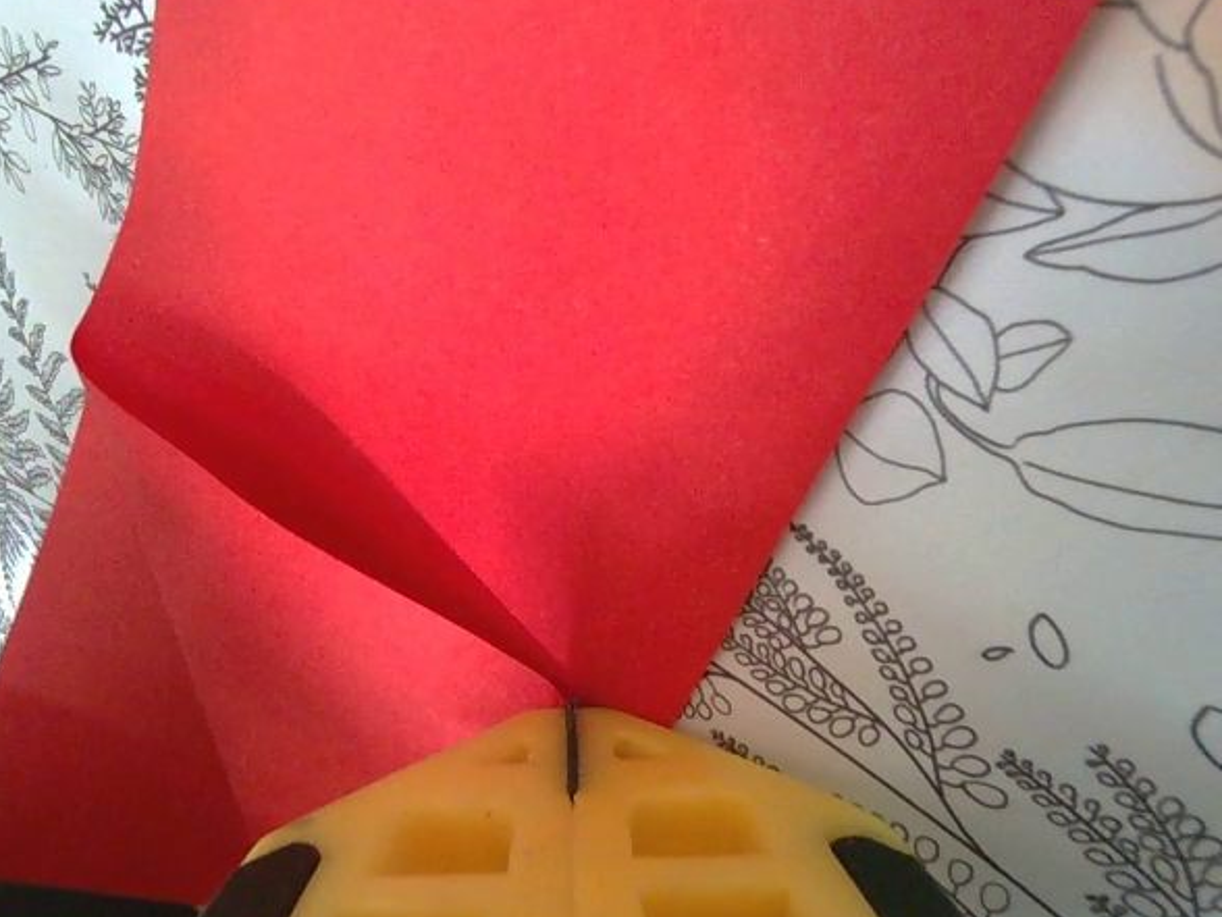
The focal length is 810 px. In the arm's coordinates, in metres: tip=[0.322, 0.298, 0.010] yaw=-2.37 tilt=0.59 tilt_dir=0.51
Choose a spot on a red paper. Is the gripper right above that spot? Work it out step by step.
Red paper: pixel (526, 252)
Going straight down, the gripper lands at: (573, 747)
Offset right in the image ≈ -0.003 m
Offset up in the image ≈ 0.056 m
Image right, in the arm's axes = (cos(yaw), sin(yaw)) = (cos(-2.37), sin(-2.37)) = (-0.717, -0.697)
Image up, in the arm's axes = (-sin(yaw), cos(yaw)) = (0.697, -0.717)
Move = offset right · image right + offset up · image up = -0.003 · (-0.717, -0.697) + 0.056 · (0.697, -0.717) = (0.041, -0.038) m
Target = tip + move = (0.322, 0.298) + (0.041, -0.038) = (0.363, 0.260) m
Distance to move = √(0.041² + (-0.038)²) = 0.056 m
Lined up (within 0.02 m)? 0.056 ≥ 0.02, so no
